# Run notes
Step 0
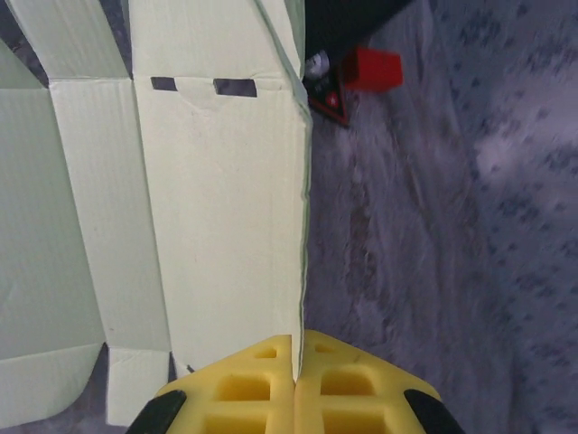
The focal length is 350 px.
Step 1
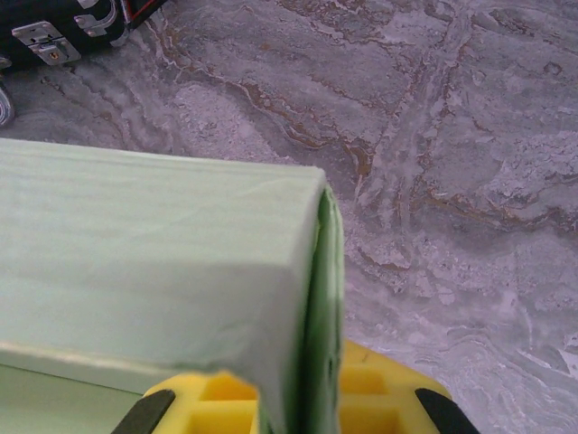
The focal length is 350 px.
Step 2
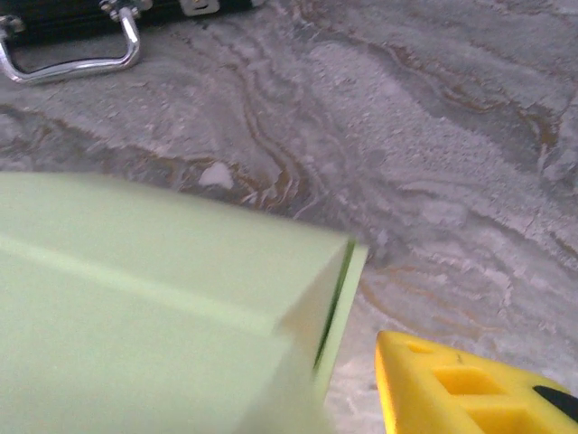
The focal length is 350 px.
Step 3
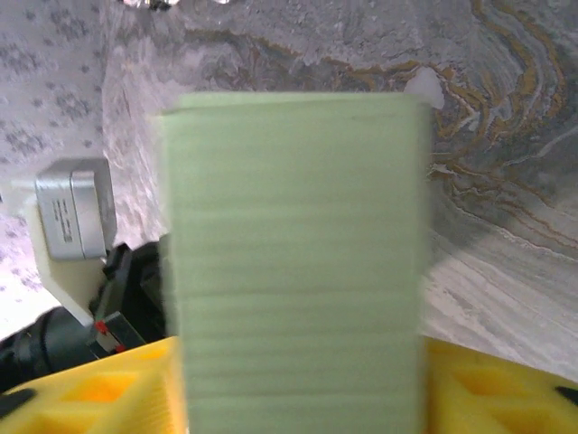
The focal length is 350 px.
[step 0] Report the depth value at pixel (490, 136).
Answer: Depth: 45.7 centimetres.
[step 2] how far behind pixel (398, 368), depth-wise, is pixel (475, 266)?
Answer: Pixel (475, 266) is 10.7 centimetres farther back.
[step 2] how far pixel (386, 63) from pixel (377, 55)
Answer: It comes to 1.0 centimetres.
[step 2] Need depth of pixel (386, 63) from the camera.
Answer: The camera is 24.2 centimetres from pixel (386, 63).
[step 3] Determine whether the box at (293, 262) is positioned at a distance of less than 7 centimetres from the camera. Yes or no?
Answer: yes
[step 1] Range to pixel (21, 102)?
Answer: The depth is 28.3 centimetres.
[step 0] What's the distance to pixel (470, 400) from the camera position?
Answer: Depth: 45.7 centimetres.
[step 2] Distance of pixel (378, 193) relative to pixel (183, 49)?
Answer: Estimated: 18.5 centimetres.
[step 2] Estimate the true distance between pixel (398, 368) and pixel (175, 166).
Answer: It comes to 18.8 centimetres.
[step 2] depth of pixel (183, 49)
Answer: It's roughly 26.6 centimetres from the lens.
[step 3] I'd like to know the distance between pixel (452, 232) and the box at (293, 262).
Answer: ~12.3 centimetres
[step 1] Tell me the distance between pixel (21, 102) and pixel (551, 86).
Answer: That's roughly 43.2 centimetres.
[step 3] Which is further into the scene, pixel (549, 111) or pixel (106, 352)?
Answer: Pixel (106, 352) is the more distant one.
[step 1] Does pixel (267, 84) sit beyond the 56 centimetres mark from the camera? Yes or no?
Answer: no
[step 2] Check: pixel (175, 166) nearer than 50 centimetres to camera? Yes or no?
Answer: yes
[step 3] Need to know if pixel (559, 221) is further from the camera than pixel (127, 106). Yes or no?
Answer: no
